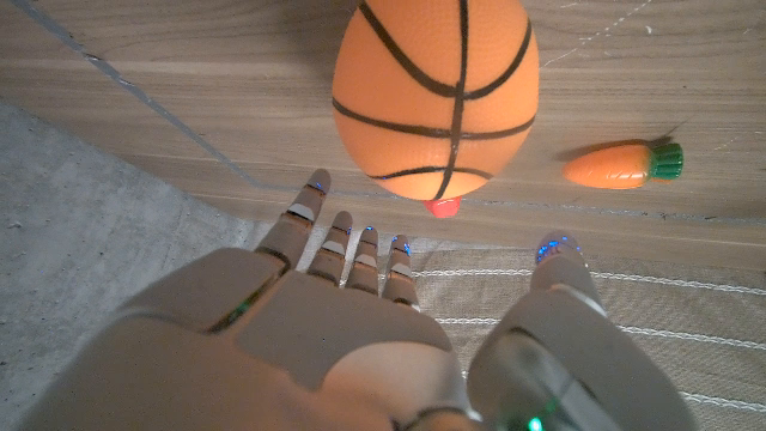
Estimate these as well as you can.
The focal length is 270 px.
Edge to edge, the carrot seen at (622, 167) spans 0.039 m.
From the lens, the apple seen at (445, 208) is about 0.337 m away.
The z-distance from the camera to the carrot seen at (622, 167) is 0.268 m.
